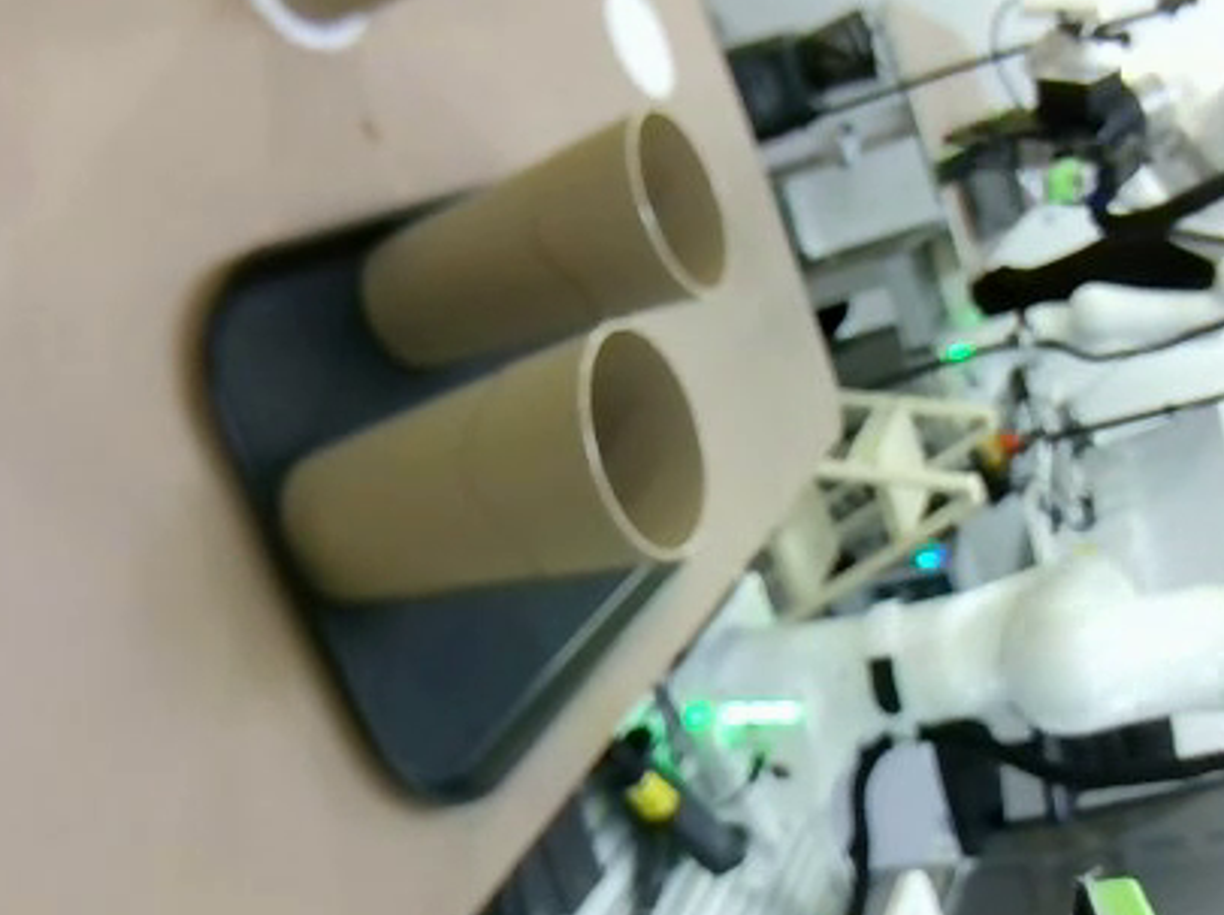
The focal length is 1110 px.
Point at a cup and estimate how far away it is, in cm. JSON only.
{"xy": [548, 469], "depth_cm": 35.5}
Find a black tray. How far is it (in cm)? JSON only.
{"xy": [454, 680], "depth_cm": 50.8}
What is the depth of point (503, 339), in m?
0.49
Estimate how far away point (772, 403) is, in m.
0.93
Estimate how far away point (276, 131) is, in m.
0.46
